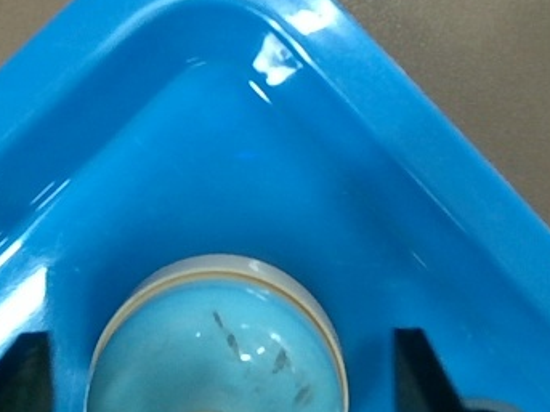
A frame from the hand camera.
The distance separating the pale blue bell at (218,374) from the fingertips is 0.038m.
